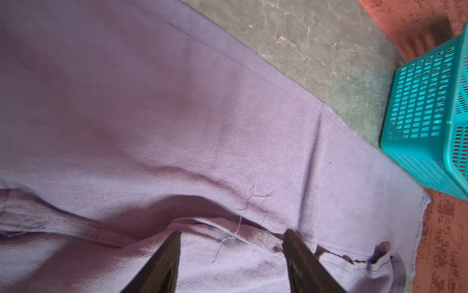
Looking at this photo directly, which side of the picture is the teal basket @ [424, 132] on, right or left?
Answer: right
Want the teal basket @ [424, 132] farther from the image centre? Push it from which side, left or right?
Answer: left
